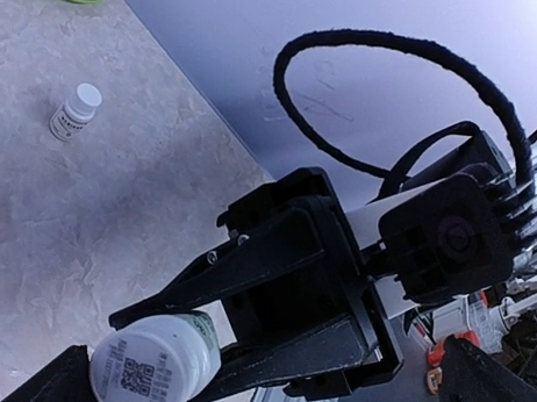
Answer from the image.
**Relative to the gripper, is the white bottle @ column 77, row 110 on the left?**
Yes.

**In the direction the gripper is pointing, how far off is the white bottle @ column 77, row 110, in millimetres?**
289 mm in the pointing direction.

